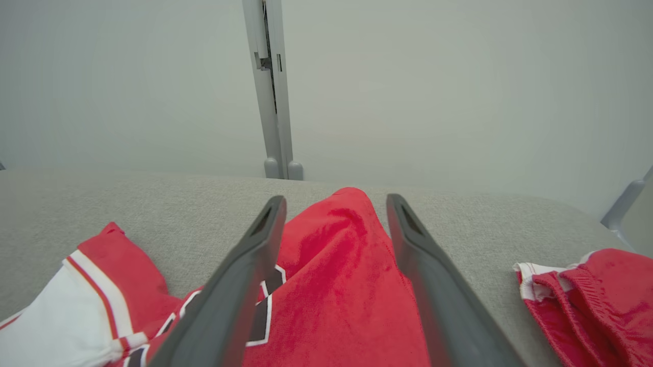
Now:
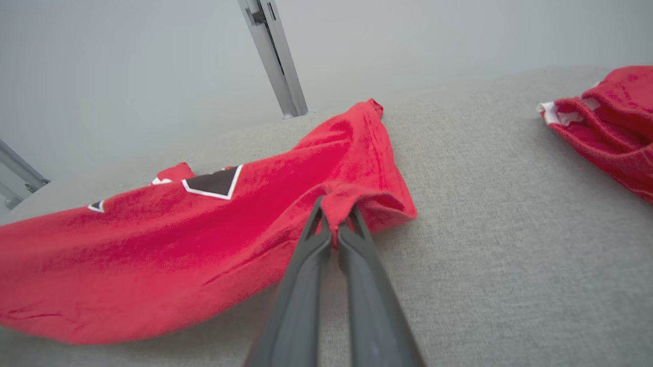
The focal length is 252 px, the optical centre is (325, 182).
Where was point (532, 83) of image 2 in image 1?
[511, 218]
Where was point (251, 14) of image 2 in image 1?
[259, 58]
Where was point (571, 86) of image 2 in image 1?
[547, 234]
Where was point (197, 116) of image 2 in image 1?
[176, 136]
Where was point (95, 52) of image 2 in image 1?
[85, 46]
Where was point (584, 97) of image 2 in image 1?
[561, 276]
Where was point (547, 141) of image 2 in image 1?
[517, 309]
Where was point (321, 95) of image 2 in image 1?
[308, 149]
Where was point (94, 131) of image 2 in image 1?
[60, 120]
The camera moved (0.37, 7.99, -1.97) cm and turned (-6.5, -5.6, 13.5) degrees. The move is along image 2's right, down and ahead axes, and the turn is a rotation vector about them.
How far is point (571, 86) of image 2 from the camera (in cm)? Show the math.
Same point in image 1: (547, 234)
Lens distortion: too large to triangulate
Depth ≈ 29.2 cm
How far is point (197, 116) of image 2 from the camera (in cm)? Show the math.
Same point in image 1: (176, 136)
Lens distortion: small
Without the rotation = (176, 136) rotated by (6.5, 5.6, -13.5) degrees = (195, 142)
Parallax in y = 142 − 116 = 26 px
Pixels from centre = 142 − 182 = -40 px
Depth = (focal length × move down − pixels from centre × move ahead) / parallax = (252 × 7.99 − (-40) × (-1.97)) / 26 = (2013.48 − 78.8) / 26 = 1934.68 / 26 = 74.4 cm
